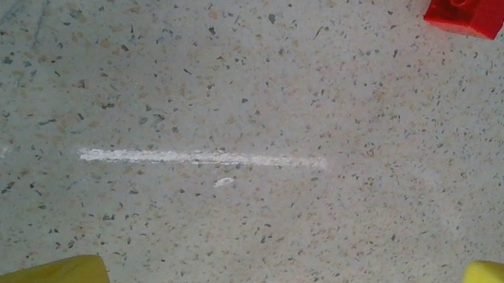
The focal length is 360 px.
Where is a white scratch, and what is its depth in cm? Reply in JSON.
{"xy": [197, 158], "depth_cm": 17.8}
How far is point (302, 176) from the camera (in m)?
0.20
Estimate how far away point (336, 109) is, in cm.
19.4
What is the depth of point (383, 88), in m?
0.20
